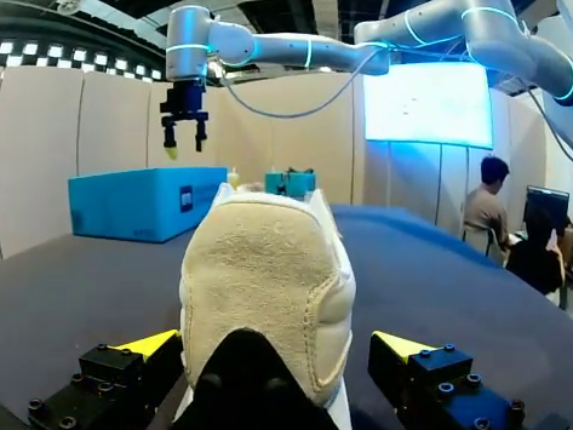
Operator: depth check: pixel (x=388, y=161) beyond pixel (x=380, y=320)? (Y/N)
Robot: Y
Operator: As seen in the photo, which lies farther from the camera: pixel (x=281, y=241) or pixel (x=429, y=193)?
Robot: pixel (x=429, y=193)
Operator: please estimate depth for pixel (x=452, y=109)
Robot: roughly 144.8 cm
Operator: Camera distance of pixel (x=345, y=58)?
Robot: roughly 59.8 cm
